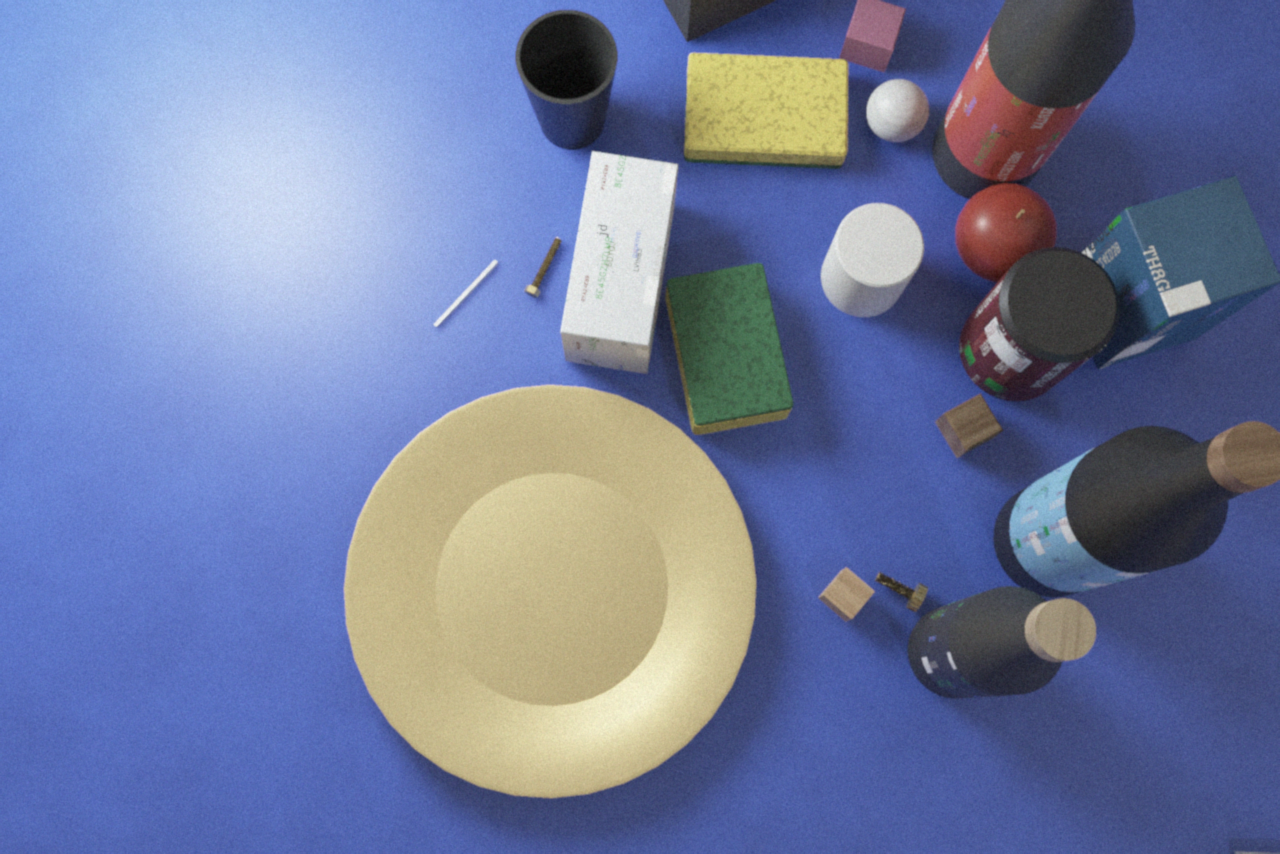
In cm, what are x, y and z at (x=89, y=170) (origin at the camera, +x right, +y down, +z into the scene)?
(-38.8, -18.1, 94.7)

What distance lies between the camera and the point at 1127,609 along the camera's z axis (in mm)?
889

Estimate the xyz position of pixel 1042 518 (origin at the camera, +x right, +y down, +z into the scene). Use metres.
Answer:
(0.237, 0.054, 0.792)

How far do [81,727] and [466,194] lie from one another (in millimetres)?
436

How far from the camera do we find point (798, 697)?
0.875 m

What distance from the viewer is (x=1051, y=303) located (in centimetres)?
81.8

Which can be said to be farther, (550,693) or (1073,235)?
(1073,235)

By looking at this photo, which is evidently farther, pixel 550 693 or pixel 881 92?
pixel 881 92

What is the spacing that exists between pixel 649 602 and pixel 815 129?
1.132 feet

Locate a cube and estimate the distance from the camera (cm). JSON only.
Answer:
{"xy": [872, 34], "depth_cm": 93.8}

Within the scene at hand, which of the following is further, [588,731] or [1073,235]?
[1073,235]

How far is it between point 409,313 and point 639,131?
20.9 centimetres

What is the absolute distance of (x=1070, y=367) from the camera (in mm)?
830

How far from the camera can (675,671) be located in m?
0.867

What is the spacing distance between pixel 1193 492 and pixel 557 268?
457mm

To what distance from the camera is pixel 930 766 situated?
0.867 metres

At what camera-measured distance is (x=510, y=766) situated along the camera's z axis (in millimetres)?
846

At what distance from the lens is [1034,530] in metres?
0.808
